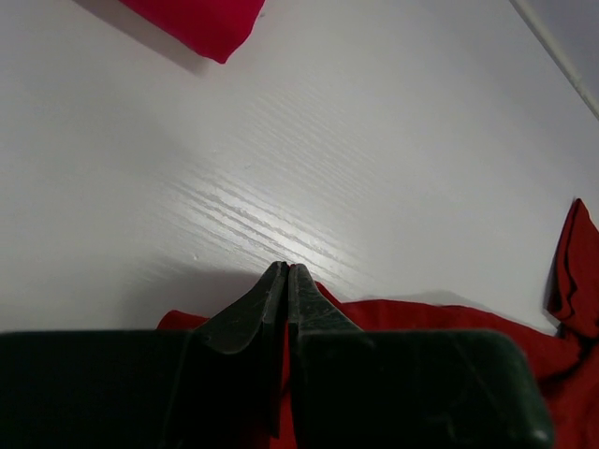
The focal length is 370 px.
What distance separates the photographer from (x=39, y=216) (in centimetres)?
15.4

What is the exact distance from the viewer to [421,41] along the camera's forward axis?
27.8cm

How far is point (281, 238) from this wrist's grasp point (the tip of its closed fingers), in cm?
6.3

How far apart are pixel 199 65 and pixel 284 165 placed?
7.0 cm

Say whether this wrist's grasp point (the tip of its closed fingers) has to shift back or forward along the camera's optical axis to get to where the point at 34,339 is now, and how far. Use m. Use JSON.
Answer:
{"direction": "back", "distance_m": 0.116}

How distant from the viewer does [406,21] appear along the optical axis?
271 millimetres

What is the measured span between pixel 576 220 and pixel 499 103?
16.3 centimetres

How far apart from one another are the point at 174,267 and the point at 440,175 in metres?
0.208

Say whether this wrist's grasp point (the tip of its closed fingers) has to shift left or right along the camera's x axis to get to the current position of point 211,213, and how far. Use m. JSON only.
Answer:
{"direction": "left", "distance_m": 0.041}

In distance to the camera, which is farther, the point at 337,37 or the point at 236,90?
the point at 337,37

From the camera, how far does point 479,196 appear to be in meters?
0.306

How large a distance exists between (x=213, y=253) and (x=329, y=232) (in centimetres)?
7.4

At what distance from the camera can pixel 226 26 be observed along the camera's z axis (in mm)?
165

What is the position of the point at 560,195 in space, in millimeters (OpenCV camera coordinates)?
(268, -35, 376)

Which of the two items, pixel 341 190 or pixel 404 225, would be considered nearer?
pixel 341 190

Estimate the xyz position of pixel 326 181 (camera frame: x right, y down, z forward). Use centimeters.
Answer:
(1.5, -3.0, 22.9)

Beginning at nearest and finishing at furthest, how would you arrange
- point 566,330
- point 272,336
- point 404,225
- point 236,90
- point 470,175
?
point 272,336 < point 236,90 < point 404,225 < point 470,175 < point 566,330

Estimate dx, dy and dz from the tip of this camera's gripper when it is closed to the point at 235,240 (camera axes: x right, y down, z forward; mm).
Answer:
(-30, -10, 48)

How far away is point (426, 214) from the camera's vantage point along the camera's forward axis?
27.3cm

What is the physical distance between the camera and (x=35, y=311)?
15.1cm

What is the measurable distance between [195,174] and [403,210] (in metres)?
0.148

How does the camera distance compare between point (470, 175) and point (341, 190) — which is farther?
point (470, 175)

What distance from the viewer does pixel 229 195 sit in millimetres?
197

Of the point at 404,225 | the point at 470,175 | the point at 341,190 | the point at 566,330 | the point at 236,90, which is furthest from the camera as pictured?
the point at 566,330

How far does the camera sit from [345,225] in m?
0.234

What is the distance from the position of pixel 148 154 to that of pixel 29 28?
0.224ft

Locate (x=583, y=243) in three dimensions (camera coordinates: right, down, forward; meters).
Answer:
(0.301, 0.015, 0.388)
